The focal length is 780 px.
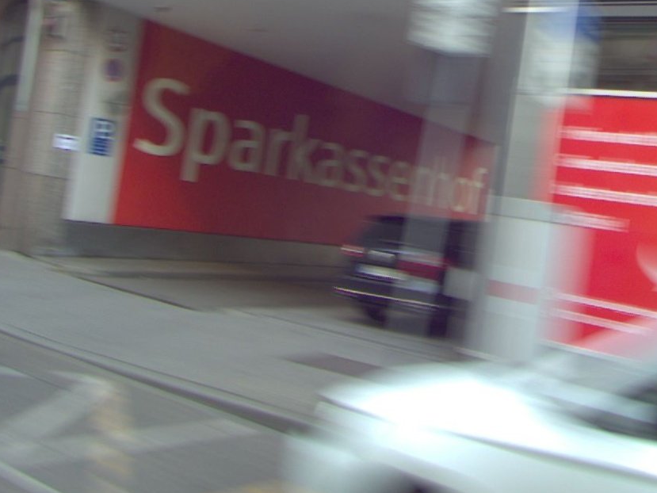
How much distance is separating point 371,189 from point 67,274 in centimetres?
859

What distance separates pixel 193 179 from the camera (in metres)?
15.2

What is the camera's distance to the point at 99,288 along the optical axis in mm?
11431

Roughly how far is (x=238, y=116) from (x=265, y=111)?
2.49 ft

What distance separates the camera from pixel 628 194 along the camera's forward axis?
275 inches

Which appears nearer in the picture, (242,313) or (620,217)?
(620,217)

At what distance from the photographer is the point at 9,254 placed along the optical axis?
13.4 meters

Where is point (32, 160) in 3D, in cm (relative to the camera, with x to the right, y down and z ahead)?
(-464, -135, 1340)

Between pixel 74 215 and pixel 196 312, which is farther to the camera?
pixel 74 215

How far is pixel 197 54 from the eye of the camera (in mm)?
14825

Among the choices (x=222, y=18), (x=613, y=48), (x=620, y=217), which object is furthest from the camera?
(x=222, y=18)

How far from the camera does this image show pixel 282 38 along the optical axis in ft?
43.9

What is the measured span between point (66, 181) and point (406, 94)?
7.20m

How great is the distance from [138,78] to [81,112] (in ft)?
3.95

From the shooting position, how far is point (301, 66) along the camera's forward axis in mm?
15936

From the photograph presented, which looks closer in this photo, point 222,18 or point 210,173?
point 222,18

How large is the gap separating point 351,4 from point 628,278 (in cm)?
533

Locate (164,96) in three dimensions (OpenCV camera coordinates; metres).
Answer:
(-2.86, -2.59, 14.48)

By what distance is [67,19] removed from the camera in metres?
13.1

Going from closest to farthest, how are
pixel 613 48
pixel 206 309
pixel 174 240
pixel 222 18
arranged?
1. pixel 613 48
2. pixel 206 309
3. pixel 222 18
4. pixel 174 240

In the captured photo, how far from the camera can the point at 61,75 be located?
42.9 ft

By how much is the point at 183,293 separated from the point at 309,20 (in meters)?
4.31

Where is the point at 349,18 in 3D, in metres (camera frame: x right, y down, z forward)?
(0.32, -3.12, 11.07)
